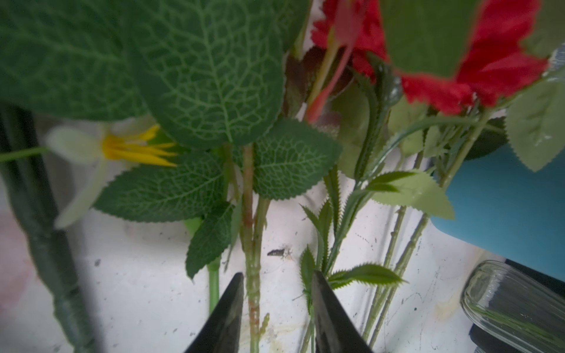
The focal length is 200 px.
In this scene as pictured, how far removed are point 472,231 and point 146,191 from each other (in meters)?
0.227

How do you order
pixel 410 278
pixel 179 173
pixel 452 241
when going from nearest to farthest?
1. pixel 179 173
2. pixel 410 278
3. pixel 452 241

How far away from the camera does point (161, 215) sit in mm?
68

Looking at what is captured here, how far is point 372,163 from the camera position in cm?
9.2

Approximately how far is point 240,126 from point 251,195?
0.029 m

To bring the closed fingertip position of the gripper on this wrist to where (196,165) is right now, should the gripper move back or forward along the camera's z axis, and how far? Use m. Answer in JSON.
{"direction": "back", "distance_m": 0.030}

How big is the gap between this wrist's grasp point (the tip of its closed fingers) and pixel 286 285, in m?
0.046

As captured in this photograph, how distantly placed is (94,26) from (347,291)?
0.204 m

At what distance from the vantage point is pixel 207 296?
110 millimetres

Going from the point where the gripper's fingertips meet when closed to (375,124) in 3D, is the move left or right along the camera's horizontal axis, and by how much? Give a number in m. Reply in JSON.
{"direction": "right", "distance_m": 0.043}

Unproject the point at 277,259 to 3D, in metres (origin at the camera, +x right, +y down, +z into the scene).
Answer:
(0.000, 0.052, 0.126)

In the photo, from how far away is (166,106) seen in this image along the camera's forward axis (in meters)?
0.048

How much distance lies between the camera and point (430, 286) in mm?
256

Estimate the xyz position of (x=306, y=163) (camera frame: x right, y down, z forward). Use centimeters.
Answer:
(1.0, -0.3, 6.9)

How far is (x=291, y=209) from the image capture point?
0.121 metres

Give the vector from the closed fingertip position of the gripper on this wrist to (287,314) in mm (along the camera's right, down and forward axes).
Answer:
(7, 46, 48)

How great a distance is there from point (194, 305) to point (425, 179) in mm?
149

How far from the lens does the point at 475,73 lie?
65 mm

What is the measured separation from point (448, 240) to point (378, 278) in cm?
22.4

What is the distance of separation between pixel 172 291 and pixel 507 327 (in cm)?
44.0

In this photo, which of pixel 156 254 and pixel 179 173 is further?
pixel 156 254

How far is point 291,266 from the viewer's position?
0.133 meters

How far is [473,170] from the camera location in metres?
0.152

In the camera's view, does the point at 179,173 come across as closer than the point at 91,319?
Yes

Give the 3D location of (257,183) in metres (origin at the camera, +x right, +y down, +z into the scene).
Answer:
(-0.008, 0.004, 0.078)

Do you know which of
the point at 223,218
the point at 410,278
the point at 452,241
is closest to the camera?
the point at 223,218

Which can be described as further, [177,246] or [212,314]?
[177,246]
